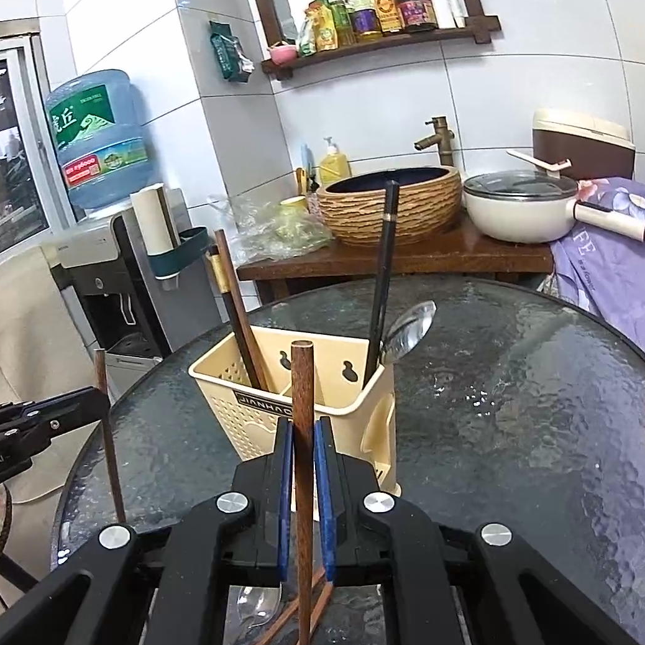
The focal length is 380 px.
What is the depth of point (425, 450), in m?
0.35
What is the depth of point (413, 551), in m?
0.06
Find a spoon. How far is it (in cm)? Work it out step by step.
Pixel: (406, 333)
Endpoints: (382, 363), (431, 301)
Span in the image = √((431 - 382)² + (363 - 301)²) = 79 px
True span ≈ 4.9 cm
Distance from the camera = focal length · true span / span in the image = 380 · 4.9 / 79 = 23.6 cm
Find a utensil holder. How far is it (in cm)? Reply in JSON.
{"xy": [361, 414], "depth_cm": 21.7}
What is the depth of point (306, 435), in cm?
11.8
